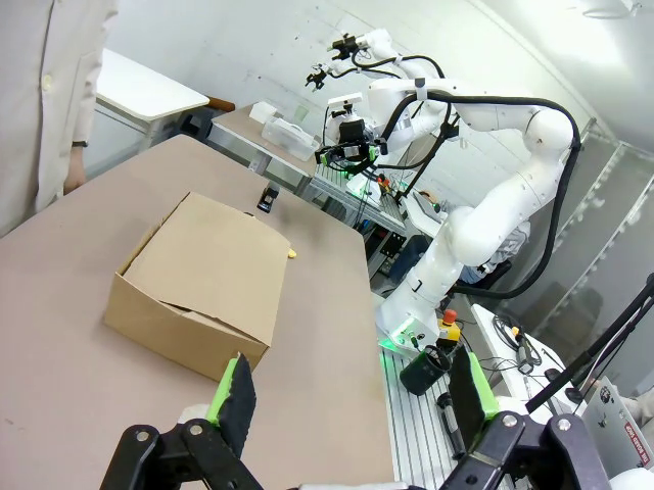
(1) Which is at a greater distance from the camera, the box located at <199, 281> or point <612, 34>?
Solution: point <612, 34>
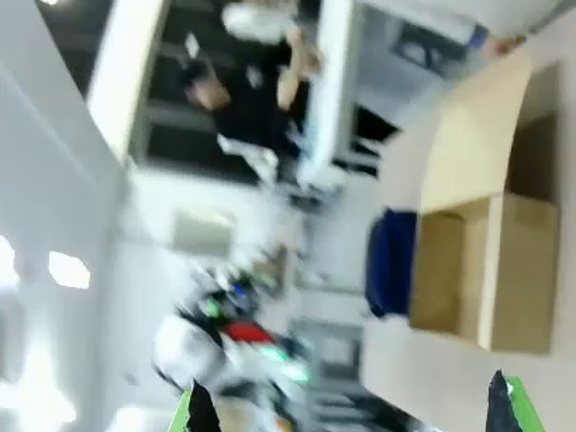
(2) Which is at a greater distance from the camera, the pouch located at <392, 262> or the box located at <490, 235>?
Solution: the pouch
